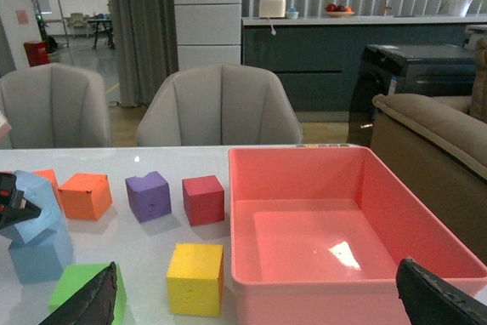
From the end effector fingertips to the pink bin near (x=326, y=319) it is 280mm.
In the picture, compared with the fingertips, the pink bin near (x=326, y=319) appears lower.
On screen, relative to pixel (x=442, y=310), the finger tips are higher.
